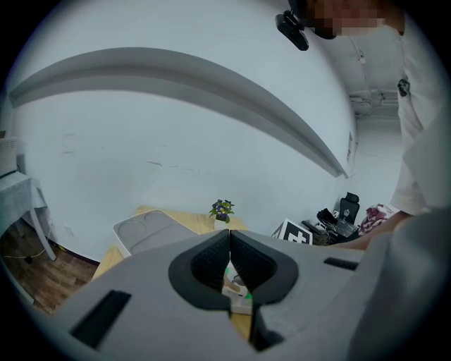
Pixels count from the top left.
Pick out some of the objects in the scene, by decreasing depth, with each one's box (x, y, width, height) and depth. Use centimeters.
potted purple flower: [209, 200, 25, 31]; 47.3 cm
gray plastic tray: [113, 210, 85, 47]; 27.5 cm
white box: [271, 219, 42, 26]; 15.7 cm

